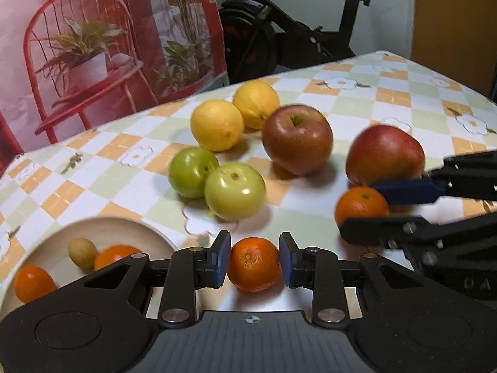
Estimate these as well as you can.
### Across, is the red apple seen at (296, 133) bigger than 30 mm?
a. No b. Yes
b

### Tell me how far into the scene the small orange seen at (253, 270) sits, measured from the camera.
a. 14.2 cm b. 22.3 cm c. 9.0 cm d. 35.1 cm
a

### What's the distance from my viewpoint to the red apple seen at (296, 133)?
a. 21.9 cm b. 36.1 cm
a

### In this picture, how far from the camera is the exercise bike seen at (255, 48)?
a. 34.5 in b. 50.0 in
b

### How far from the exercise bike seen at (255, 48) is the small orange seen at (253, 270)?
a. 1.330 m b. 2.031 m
a

